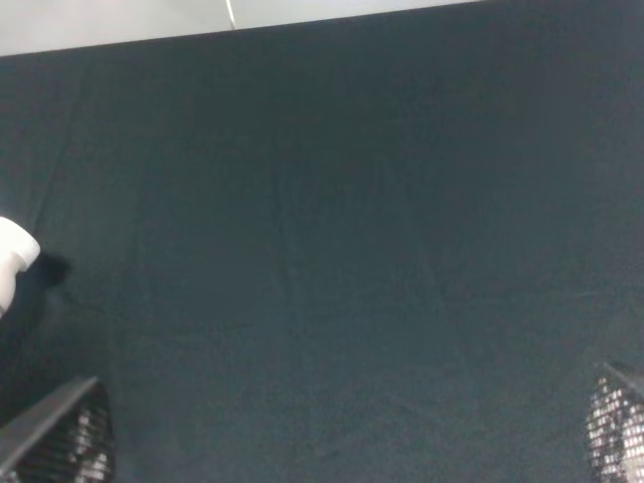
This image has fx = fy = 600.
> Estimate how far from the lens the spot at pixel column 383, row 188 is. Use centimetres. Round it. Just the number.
49
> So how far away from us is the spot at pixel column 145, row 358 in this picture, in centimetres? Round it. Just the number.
41
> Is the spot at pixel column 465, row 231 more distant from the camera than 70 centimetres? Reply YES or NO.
NO
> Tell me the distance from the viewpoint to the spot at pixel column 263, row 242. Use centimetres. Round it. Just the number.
46
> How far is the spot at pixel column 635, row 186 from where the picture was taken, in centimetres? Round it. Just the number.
46
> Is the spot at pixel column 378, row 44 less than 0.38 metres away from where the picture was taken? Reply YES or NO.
NO
